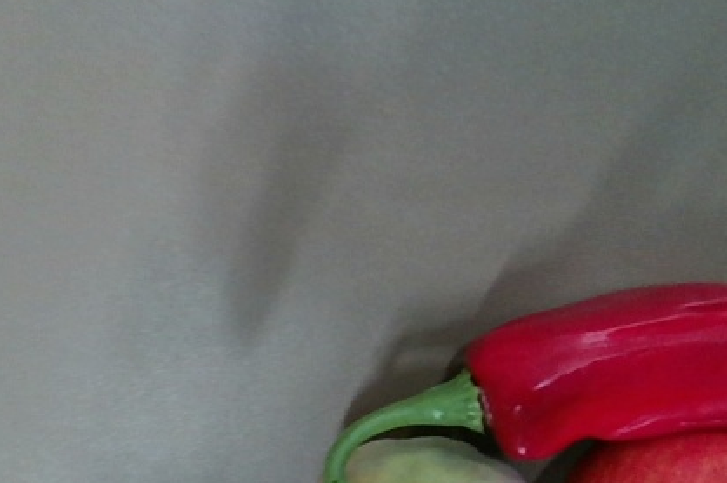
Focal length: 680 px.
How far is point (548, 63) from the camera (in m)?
0.174
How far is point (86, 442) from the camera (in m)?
0.229
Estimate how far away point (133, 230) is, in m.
0.200
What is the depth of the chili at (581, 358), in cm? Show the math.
True size ≈ 3.6 cm
Edges: (574, 303), (593, 437)
Size in the image = √((593 − 574)² + (437 − 303)²) = 135 px
Depth = focal length × true size ÷ size in the image = 680 × 3.6 ÷ 135 = 18.1 cm
